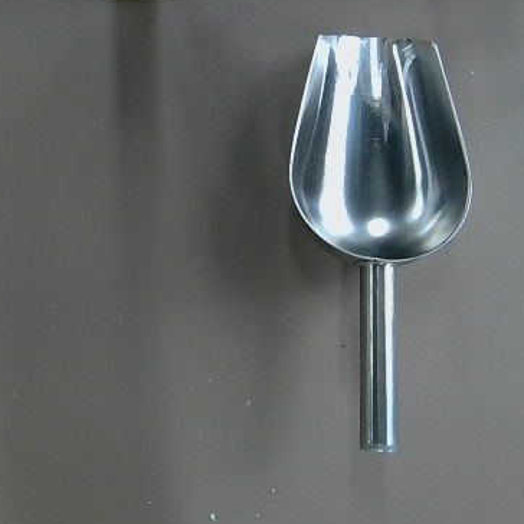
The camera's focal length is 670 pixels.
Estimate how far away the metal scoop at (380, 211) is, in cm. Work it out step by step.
Actual span ≈ 23.5 cm
Edge pixels: (380, 39), (380, 451)
Apparent span = 451 - 39 = 412 px
Distance = focal length × actual span / apparent span = 670 × 23.5 / 412 = 38.2 cm
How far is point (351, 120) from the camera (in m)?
0.38
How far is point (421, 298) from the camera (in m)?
0.39
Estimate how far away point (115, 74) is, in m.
0.41
